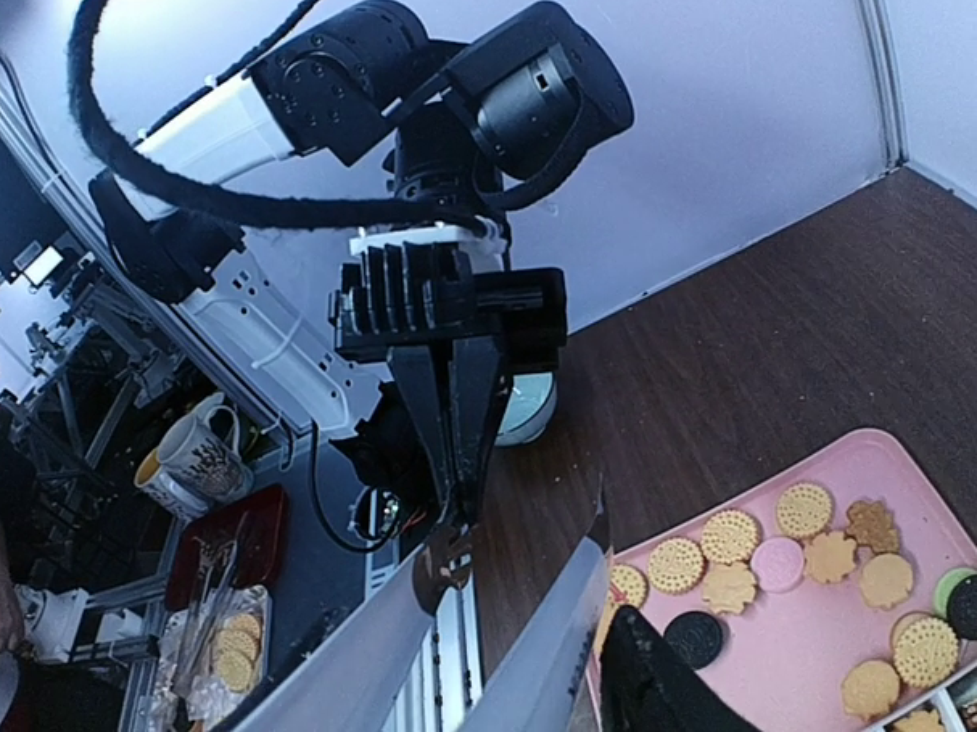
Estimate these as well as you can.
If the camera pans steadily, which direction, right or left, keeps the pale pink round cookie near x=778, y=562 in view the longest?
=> right
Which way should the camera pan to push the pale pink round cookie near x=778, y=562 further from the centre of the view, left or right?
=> left
